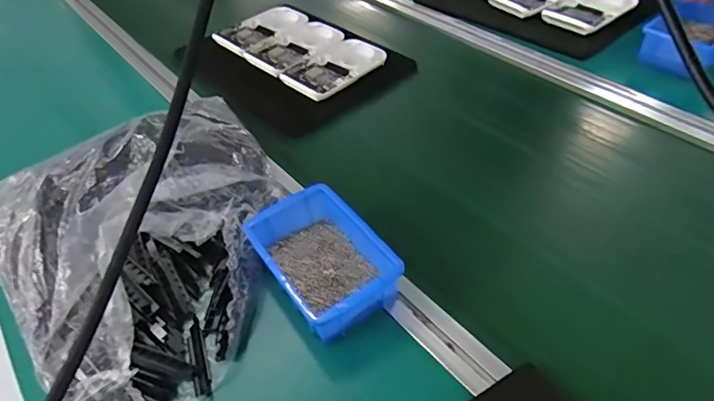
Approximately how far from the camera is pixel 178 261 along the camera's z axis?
0.517 meters

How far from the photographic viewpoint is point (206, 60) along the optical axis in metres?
0.817

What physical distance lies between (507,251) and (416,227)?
5.88 inches

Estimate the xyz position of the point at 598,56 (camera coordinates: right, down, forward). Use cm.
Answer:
(35.8, -21.4, 74.1)

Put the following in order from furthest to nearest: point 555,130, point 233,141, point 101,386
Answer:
point 555,130
point 233,141
point 101,386

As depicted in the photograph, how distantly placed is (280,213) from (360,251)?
0.296ft

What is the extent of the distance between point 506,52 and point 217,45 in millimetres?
469

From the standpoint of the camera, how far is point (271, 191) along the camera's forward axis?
56.0cm

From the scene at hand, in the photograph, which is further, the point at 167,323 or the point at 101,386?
the point at 167,323

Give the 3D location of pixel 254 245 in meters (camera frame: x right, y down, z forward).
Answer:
(-0.103, 0.045, 0.501)

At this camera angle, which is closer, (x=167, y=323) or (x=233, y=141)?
(x=167, y=323)

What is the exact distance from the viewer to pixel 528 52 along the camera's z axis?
0.779m

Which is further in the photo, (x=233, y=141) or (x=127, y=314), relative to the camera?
(x=233, y=141)

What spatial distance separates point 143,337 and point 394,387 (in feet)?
0.765

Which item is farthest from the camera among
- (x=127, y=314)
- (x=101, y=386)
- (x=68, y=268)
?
(x=68, y=268)

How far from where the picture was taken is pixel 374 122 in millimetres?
776

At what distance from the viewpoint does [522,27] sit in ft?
2.709

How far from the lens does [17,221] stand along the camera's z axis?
53.5 cm

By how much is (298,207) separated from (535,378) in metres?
0.273

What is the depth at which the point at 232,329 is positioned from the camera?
1.490ft

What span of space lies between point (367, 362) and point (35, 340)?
29.0 cm

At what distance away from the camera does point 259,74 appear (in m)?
0.766

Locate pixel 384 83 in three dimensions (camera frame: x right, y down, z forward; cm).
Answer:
(4.3, -18.2, 77.3)
